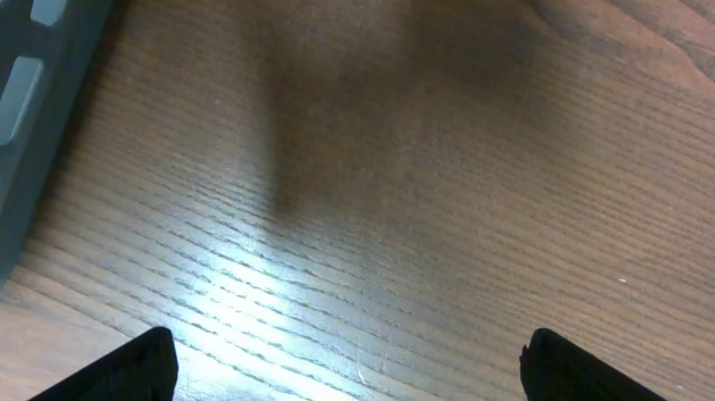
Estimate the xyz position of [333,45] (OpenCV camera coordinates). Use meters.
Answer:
(-0.010, -0.061, 0.169)

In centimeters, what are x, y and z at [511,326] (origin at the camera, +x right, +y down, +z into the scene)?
(6.7, 5.4, 18.7)

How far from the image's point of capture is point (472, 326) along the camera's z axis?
186mm

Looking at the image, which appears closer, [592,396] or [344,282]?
[592,396]

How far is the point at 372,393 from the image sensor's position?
0.187 metres

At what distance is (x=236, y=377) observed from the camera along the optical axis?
0.599ft

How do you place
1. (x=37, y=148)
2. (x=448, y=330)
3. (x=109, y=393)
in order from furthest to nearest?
(x=448, y=330) > (x=37, y=148) > (x=109, y=393)

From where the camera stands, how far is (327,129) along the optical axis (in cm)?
17.3

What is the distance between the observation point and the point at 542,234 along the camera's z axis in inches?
7.22

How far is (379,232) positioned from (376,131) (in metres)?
0.041

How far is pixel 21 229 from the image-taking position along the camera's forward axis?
0.546 ft

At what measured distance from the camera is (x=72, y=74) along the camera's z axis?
155 millimetres

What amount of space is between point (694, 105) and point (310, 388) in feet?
0.659

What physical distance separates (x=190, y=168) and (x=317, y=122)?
0.055 metres

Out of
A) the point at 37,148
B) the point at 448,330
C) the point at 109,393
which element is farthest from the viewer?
the point at 448,330

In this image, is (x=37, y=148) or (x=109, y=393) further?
(x=37, y=148)

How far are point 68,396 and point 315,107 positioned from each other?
131mm

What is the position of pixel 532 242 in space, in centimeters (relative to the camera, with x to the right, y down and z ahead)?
(7.4, 1.8, 18.3)

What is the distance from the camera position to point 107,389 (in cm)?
6.9

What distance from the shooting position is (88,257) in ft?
0.568

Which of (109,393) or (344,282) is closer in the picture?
(109,393)

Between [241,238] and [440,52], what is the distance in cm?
11.0

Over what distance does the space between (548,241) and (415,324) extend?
6.7cm
